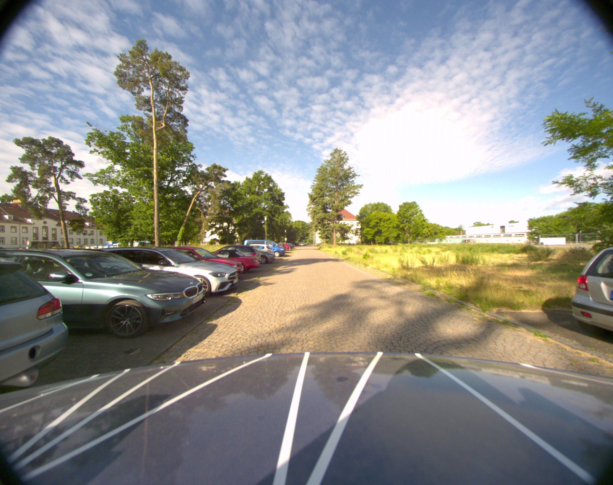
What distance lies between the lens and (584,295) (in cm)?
316

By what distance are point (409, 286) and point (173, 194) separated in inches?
2052

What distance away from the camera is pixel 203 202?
161 ft

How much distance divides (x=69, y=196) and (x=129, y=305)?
5972cm

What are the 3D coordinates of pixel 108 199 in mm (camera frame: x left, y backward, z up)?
(55222, -59751, 12460)

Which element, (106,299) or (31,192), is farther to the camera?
(31,192)

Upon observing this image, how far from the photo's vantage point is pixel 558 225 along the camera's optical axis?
22.9 feet

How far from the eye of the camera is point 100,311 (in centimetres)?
337

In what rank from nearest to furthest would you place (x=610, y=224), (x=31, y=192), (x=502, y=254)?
(x=610, y=224) → (x=502, y=254) → (x=31, y=192)

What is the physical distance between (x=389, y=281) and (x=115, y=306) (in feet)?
28.6

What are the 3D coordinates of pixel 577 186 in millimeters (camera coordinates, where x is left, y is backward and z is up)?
(-9400, -7506, 2047)

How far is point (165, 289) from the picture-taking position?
162 inches

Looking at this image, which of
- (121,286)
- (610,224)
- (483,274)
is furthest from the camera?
(483,274)

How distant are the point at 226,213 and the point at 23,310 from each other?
62.8 meters

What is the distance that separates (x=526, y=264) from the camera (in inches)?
490

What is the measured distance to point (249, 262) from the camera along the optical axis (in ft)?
36.0

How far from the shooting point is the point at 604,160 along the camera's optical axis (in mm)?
6213

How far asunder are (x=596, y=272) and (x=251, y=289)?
27.1 feet

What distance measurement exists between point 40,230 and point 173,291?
397 ft

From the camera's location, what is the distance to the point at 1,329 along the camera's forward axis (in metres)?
1.94

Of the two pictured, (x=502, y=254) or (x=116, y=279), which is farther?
(x=502, y=254)

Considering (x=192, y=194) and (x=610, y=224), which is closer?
(x=610, y=224)

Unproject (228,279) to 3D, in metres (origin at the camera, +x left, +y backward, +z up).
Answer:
(2.45, -6.62, -1.06)
